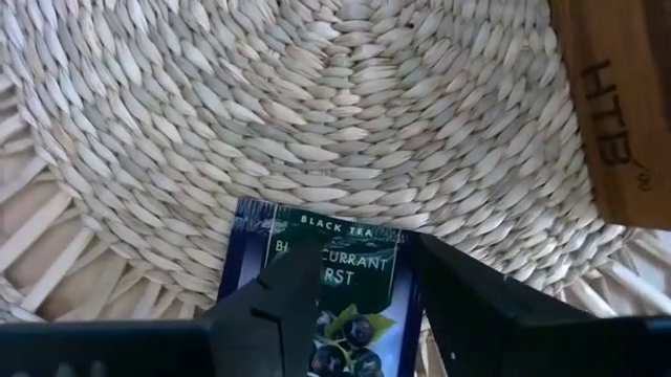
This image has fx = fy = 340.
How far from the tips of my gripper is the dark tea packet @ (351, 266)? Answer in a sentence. The Euclidean distance from the gripper fingertips to the dark tea packet @ (351, 266) is 1.6 cm.
